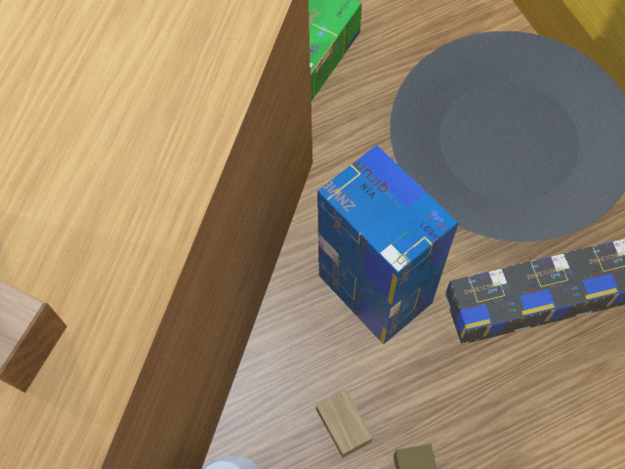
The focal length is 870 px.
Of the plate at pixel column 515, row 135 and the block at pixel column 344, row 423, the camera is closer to the block.
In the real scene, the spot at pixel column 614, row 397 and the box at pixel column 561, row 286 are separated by 0.10m, point to point.
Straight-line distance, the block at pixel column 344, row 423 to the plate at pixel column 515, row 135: 0.33m.
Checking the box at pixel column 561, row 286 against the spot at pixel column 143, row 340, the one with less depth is the spot at pixel column 143, row 340.
